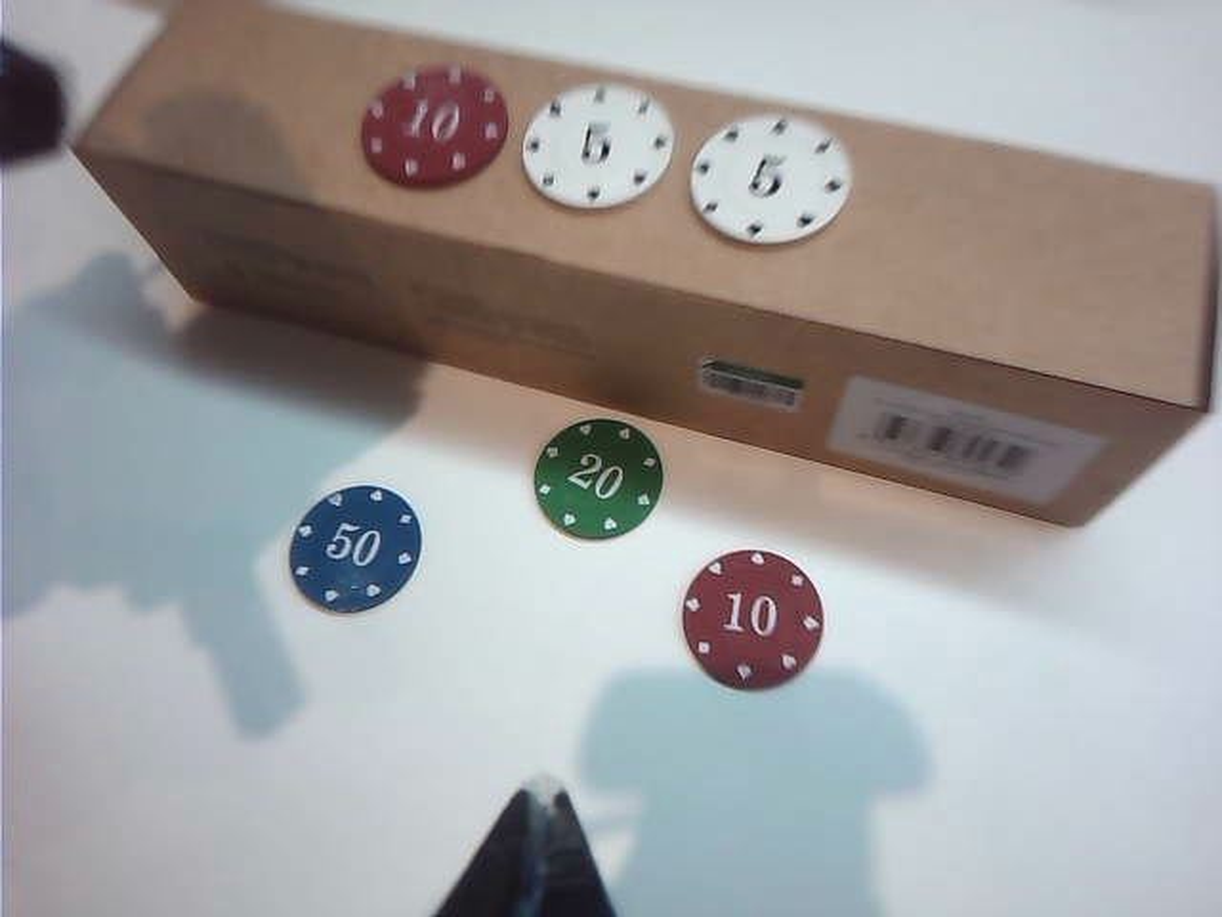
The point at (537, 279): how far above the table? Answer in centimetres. 5.8
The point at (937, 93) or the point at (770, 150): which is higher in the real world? point at (770, 150)
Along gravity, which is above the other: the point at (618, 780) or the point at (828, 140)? point at (828, 140)
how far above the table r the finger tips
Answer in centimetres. 13.8
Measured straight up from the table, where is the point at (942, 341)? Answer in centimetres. 6.7
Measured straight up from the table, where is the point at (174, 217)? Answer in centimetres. 4.8
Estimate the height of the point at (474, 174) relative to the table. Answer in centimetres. 6.7
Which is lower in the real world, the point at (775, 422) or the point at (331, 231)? point at (775, 422)
